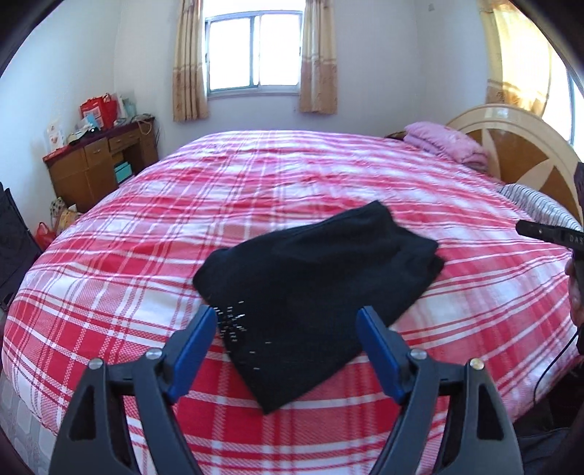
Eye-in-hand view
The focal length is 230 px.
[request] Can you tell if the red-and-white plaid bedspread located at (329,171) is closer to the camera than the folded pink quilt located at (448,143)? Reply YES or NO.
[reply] YES.
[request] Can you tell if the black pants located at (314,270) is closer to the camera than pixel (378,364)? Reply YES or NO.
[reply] NO.
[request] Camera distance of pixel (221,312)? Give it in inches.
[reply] 8 in.
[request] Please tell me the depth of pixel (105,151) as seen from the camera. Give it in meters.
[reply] 1.19 m.
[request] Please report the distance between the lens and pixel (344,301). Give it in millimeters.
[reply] 216 mm.
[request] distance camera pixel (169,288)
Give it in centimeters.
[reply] 22 cm.
